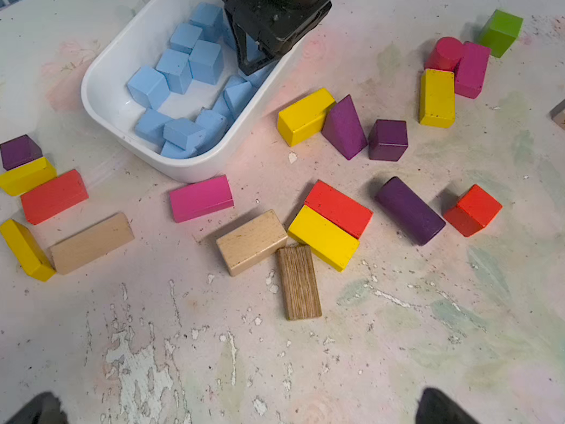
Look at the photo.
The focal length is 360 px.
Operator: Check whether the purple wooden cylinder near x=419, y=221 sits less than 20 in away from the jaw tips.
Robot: yes
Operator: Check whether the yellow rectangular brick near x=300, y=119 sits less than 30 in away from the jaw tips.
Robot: yes
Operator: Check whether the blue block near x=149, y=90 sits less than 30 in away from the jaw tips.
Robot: yes
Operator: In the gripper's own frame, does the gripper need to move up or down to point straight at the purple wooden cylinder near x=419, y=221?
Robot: down
